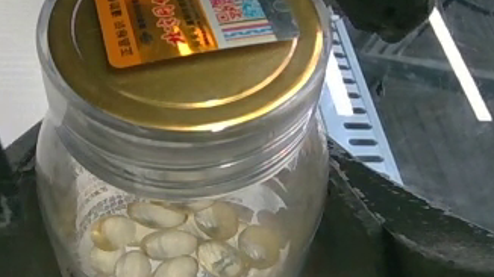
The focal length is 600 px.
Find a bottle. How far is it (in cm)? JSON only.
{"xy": [184, 44], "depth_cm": 7.4}
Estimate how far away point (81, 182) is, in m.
0.09
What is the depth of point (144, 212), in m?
0.08
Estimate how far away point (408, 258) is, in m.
0.07
